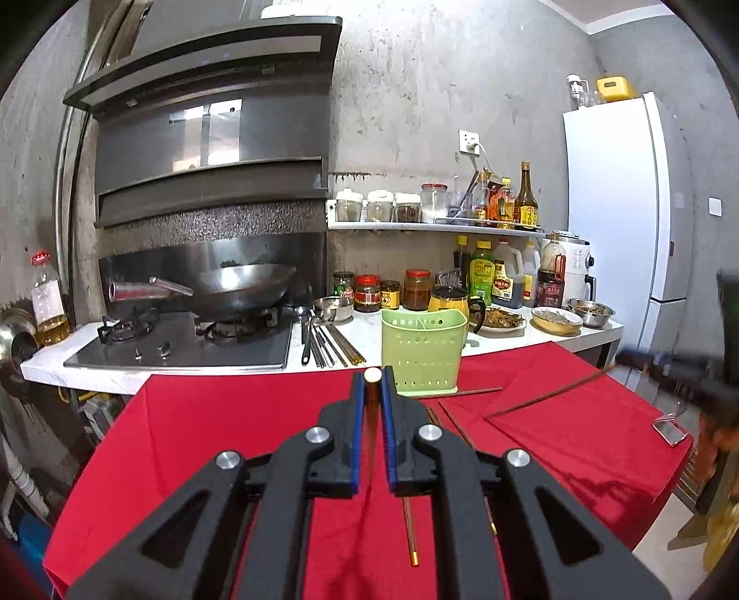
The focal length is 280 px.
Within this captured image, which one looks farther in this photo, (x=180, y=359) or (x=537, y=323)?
(x=537, y=323)

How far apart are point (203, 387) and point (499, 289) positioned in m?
0.980

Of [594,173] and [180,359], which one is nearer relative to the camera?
[180,359]

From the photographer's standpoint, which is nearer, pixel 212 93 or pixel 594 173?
pixel 212 93

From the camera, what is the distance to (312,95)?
68.3cm

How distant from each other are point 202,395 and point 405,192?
0.836 metres

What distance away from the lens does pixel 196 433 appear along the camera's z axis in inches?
13.45

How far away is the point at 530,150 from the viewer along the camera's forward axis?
3.001 ft

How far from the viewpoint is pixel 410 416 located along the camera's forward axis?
94 mm

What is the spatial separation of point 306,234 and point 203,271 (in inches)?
14.81

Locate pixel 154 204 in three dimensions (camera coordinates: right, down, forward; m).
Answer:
(-0.715, -0.355, 0.701)

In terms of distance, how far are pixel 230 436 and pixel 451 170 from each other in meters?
1.008

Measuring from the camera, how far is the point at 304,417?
41.1 centimetres

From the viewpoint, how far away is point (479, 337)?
0.717 meters

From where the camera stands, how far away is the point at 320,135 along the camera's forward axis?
29.17 inches

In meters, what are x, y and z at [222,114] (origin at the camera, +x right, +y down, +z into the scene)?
(-0.452, -0.609, 0.643)

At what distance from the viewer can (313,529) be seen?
0.225 m

